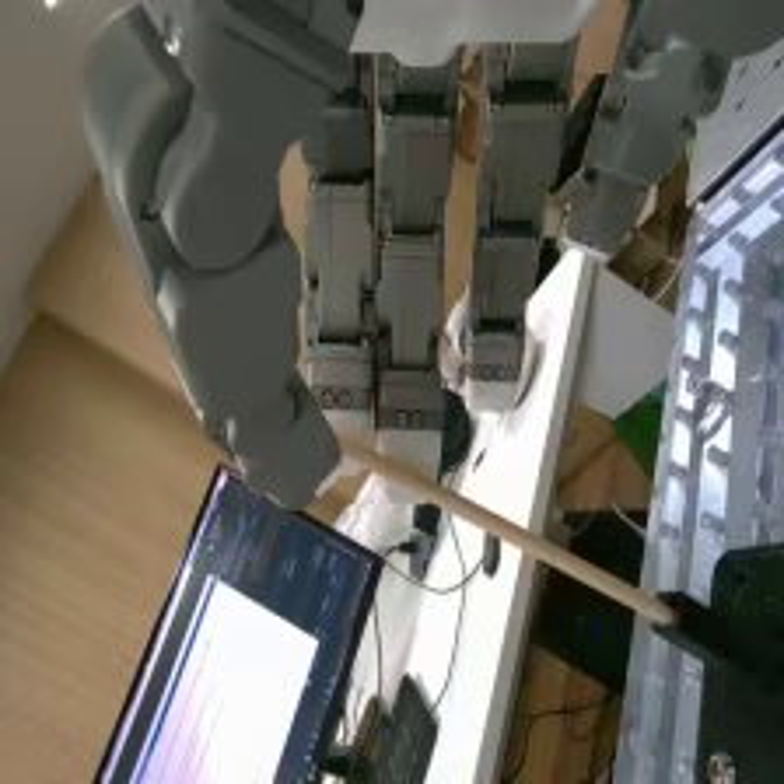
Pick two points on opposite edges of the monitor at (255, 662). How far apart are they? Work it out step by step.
Real size ~ 32.6 cm
Edges: (154, 623), (340, 695)
Size in pixels = sqrt((340 - 154)**2 + (695 - 623)**2) = 199 px
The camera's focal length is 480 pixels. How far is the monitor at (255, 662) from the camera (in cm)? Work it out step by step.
Distance from the camera = focal length * real size / size in pixels = 480 * 32.6 / 199 = 78.6 cm
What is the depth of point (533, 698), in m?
1.637
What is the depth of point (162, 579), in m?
2.328
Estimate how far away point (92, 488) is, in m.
2.350
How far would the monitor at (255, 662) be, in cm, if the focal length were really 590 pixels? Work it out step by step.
Distance from the camera = focal length * real size / size in pixels = 590 * 32.6 / 199 = 96.7 cm
